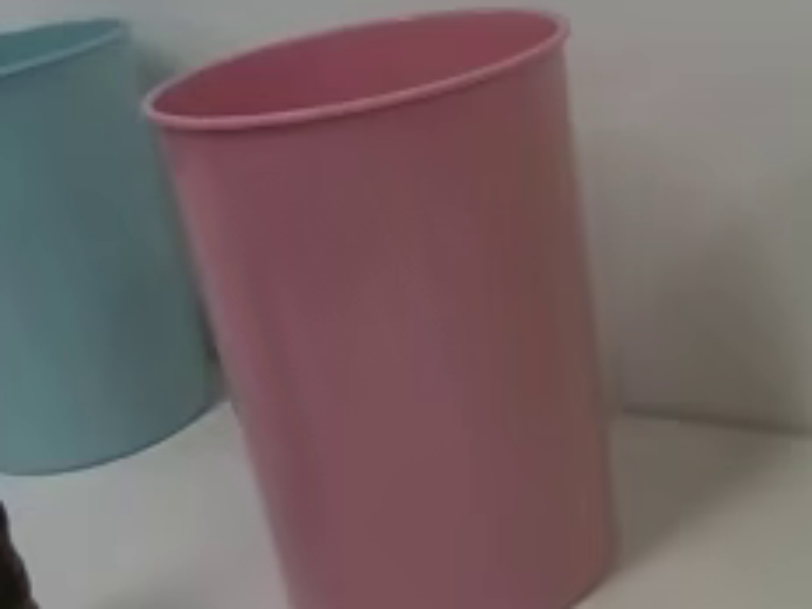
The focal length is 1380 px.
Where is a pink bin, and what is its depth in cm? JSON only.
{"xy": [397, 274], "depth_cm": 47.7}
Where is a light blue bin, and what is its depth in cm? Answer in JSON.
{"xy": [33, 218], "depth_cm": 71.0}
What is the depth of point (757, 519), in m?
0.591
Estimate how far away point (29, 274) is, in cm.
72.1
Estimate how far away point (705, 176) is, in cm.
63.0
